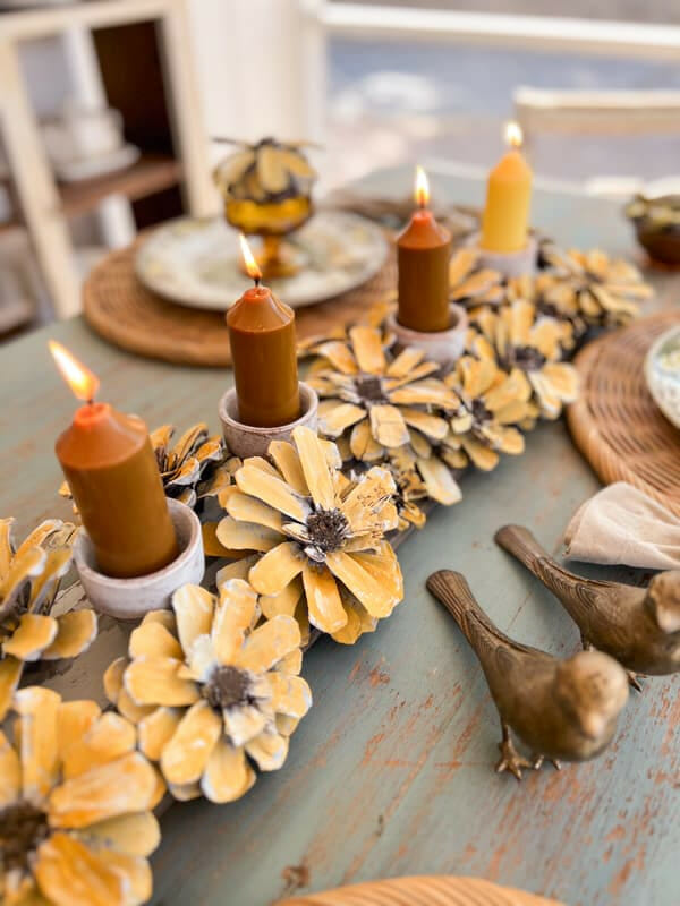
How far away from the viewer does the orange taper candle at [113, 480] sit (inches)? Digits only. 21.1
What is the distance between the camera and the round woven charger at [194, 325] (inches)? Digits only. 38.3
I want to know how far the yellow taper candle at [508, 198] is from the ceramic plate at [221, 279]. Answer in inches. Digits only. 12.0
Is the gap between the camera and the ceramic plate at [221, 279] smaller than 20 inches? Nope
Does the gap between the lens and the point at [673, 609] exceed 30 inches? Nope
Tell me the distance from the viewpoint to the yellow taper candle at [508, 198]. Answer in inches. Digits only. 34.7
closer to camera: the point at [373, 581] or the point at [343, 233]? point at [373, 581]
